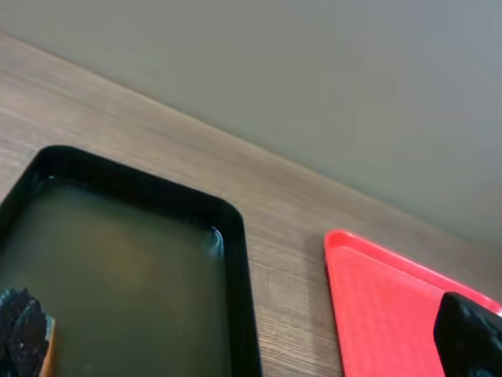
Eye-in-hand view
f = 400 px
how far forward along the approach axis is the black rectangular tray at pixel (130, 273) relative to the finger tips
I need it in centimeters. 17.2
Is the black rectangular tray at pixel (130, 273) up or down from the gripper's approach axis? down
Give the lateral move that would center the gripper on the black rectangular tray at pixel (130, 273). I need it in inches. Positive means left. +3.3
